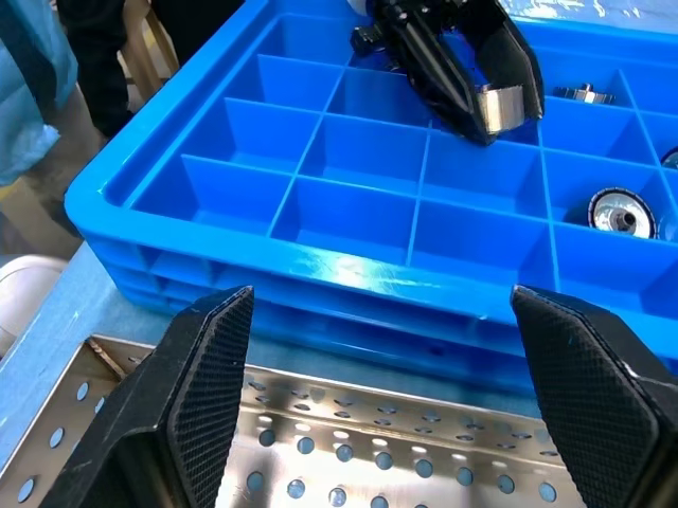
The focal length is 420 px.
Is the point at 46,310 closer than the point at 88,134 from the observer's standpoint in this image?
Yes

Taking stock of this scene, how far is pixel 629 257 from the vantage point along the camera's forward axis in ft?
0.56

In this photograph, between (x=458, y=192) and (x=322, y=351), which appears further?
(x=458, y=192)

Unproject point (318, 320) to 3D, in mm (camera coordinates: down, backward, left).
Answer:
(24, -155, 6)

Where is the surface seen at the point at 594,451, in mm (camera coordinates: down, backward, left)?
(33, -69, -43)

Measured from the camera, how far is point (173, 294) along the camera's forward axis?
0.16 m

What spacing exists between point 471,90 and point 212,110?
0.412 ft

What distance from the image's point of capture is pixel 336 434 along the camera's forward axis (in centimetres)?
15.3

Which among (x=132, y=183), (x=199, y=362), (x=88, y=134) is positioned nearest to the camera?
(x=199, y=362)

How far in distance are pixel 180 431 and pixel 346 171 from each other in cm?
18.3

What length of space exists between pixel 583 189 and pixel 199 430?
0.685 ft

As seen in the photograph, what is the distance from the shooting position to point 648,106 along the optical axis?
252mm

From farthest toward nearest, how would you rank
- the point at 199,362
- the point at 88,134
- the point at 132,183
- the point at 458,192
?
1. the point at 88,134
2. the point at 458,192
3. the point at 132,183
4. the point at 199,362

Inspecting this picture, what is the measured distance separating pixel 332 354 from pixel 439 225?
0.236 feet

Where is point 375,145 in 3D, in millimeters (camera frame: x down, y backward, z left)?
(-57, -216, -21)

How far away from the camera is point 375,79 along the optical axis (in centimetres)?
23.9

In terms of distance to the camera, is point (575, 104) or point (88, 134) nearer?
point (575, 104)

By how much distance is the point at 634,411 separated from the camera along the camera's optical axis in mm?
60

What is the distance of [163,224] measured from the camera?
0.14m

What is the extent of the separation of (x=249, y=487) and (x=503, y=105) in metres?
0.19

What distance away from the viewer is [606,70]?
25.0 cm

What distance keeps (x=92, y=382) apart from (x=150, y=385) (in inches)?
3.73

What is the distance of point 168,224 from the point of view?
5.36 inches
